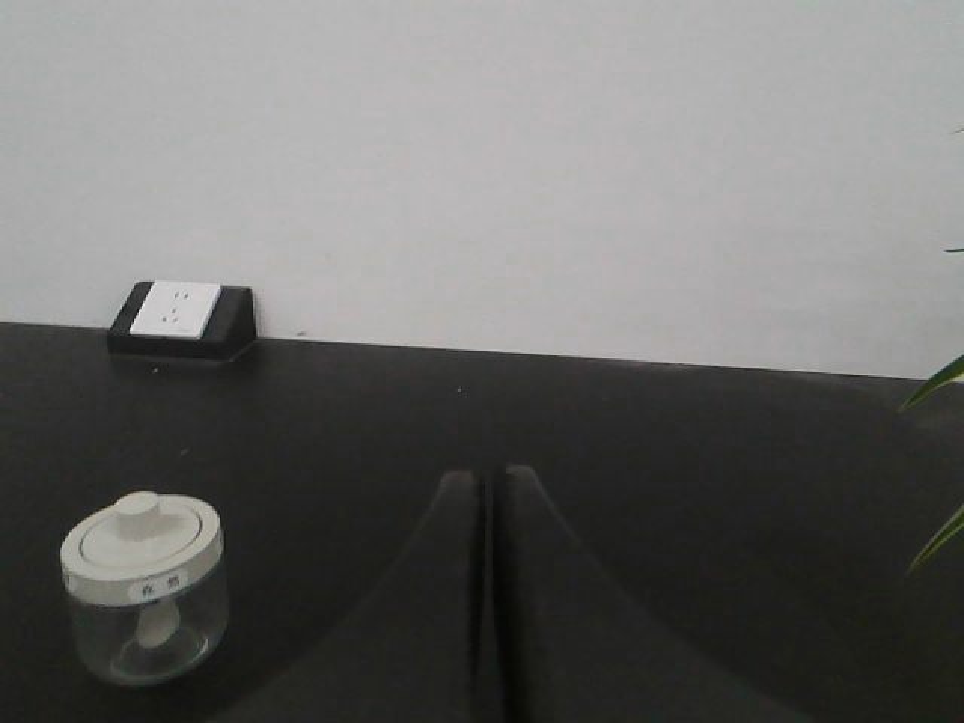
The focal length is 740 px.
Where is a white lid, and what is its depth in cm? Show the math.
Pixel: (148, 546)
Endpoints: (128, 496), (154, 600)
Span in the image = √((154 - 128)² + (600 - 496)²) = 107 px
Actual span ≈ 5.9 cm
Distance from the camera = focal length × actual span / span in the image = 740 × 5.9 / 107 = 40.8 cm
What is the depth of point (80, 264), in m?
0.956
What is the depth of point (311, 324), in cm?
95.1
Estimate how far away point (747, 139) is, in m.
0.814
